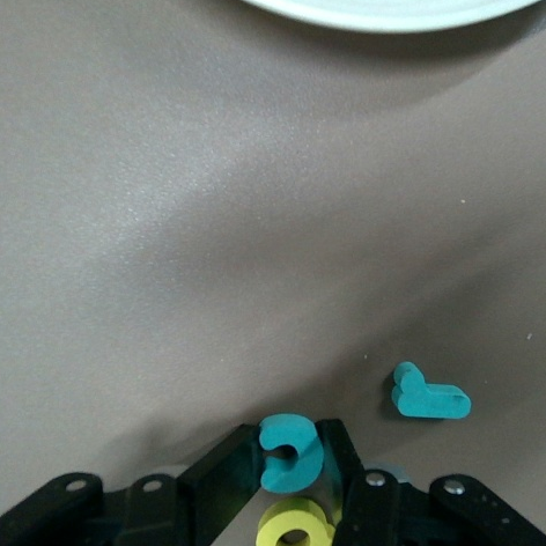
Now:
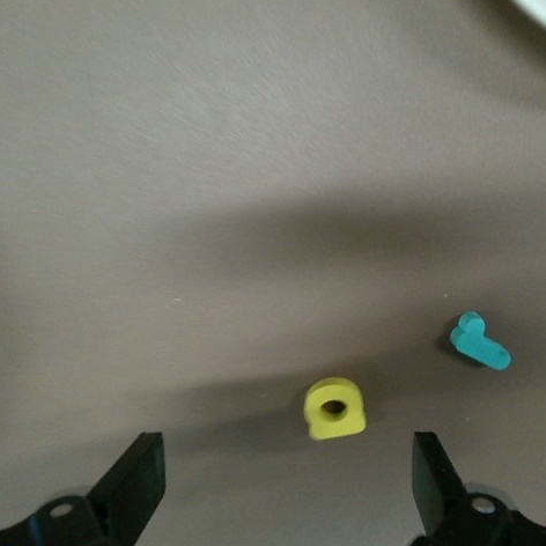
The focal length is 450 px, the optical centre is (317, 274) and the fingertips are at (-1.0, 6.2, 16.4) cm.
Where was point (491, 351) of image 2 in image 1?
[443, 400]
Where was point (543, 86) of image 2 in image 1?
[367, 86]
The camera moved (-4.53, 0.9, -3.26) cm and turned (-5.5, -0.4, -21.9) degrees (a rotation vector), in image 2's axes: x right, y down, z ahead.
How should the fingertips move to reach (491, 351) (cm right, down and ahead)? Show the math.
Match in image 1: (443, 400)
Lens distortion: small
Without the rotation = (443, 400) rotated by (5.5, 0.4, 21.9) degrees = (396, 393)
Disparity in x = 396 − 491 = -95 px
Pixels from centre = 396 − 317 = 79 px
Depth = (focal length × move right − pixels from centre × move ahead) ÷ disparity = (450 × (-4.53) − 79 × (-3.26)) ÷ (-95) = (-2038.5 − (-257.54)) ÷ (-95) = -1780.96 ÷ (-95) = 18.7 cm
Right of the camera = (x − centre x) × depth ÷ focal length = (491 − 317) × 18.7 ÷ 450 = 7.2 cm
Down from the camera = (y − centre y) × depth ÷ focal length = (351 − 274) × 18.7 ÷ 450 = 3.2 cm
Offset = (right, down, depth) − fingertips = (7.2, 3.2, 18.7) − (-1.0, 6.2, 16.4) = (8.2, -3.0, 2.3) cm
Between the fingers? no
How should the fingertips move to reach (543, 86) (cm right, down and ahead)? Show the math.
Match in image 1: (367, 86)
Lens distortion: small
Without the rotation = (367, 86) rotated by (5.5, 0.4, 21.9) degrees = (450, 69)
Disparity in x = 450 − 543 = -93 px
Pixels from centre = 450 − 317 = 133 px
Depth = (focal length × move right − pixels from centre × move ahead) ÷ disparity = (450 × (-4.53) − 133 × (-3.26)) ÷ (-93) = (-2038.5 − (-433.58)) ÷ (-93) = -1604.92 ÷ (-93) = 17.3 cm
Right of the camera = (x − centre x) × depth ÷ focal length = (543 − 317) × 17.3 ÷ 450 = 8.7 cm
Down from the camera = (y − centre y) × depth ÷ focal length = (86 − 274) × 17.3 ÷ 450 = -7.2 cm
Offset = (right, down, depth) − fingertips = (8.7, -7.2, 17.3) − (-1.0, 6.2, 16.4) = (9.7, -13.4, 0.9) cm
Between the fingers? no
